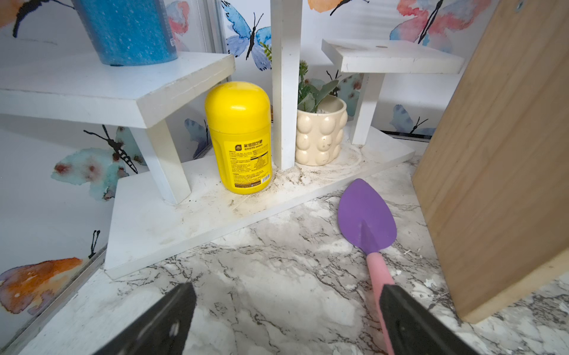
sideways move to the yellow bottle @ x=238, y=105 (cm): 4.9 to the left
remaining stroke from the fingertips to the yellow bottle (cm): 14.9
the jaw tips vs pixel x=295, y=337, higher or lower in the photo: higher
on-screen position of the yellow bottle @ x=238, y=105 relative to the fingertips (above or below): above
